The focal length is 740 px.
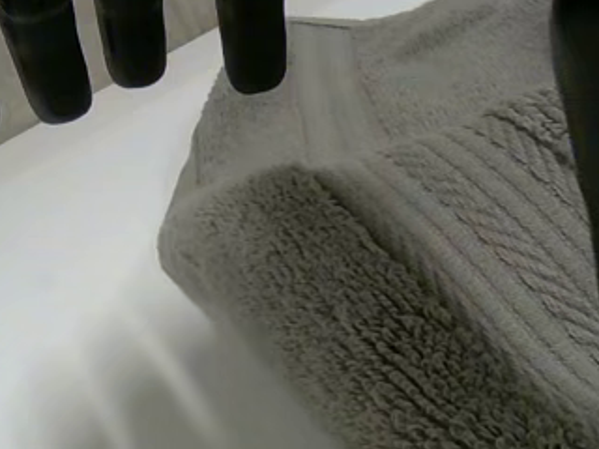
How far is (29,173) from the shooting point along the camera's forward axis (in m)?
0.51

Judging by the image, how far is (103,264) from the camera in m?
0.32

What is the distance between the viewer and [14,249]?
0.38 m

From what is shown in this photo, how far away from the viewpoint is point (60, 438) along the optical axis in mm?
214

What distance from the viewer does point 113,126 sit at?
534mm

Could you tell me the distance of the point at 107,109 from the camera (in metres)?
0.59

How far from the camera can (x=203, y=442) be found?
18.8 cm

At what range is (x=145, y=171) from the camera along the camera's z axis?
41.0 cm
